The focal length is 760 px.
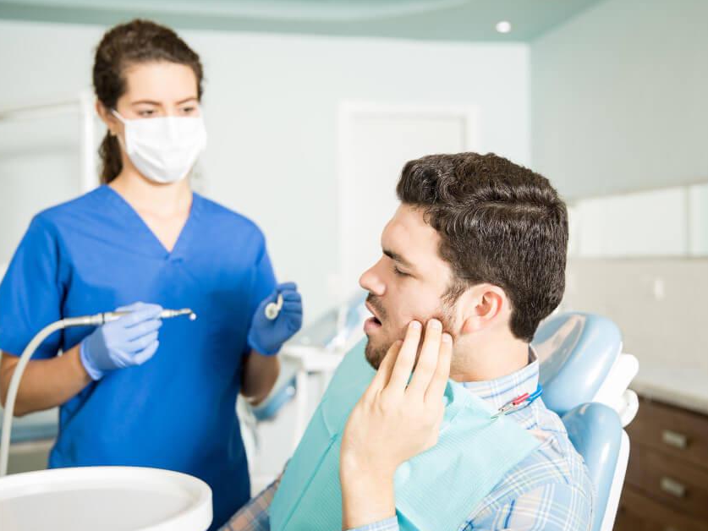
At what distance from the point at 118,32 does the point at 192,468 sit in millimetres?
795

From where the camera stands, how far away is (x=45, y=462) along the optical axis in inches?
111

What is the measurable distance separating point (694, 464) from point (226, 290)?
1.70 meters

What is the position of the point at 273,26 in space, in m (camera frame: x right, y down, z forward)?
(-0.44, -1.32, 4.18)

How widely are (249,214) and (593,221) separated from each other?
1.90 metres

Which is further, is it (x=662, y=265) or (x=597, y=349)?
(x=662, y=265)

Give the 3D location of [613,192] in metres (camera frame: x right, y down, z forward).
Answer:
(1.29, -0.36, 3.72)

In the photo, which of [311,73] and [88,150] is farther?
[311,73]

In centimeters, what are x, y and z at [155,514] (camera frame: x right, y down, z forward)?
(-21, 26, 79)

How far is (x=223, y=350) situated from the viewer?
1.42 m

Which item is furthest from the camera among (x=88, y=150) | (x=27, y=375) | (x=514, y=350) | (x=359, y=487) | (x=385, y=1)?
(x=385, y=1)

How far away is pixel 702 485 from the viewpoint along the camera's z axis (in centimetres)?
231

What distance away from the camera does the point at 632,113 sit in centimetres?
354

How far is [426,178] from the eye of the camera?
1043mm

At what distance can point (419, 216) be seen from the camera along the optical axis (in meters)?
1.04

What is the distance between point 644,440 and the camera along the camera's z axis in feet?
8.53

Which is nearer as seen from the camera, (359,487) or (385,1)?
(359,487)

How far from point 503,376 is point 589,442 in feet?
0.46

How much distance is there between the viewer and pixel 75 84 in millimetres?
4099

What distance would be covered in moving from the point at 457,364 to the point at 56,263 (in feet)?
2.40

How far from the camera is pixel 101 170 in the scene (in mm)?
1600

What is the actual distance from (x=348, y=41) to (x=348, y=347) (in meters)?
2.49

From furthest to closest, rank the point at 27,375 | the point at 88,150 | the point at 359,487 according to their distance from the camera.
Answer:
1. the point at 88,150
2. the point at 27,375
3. the point at 359,487
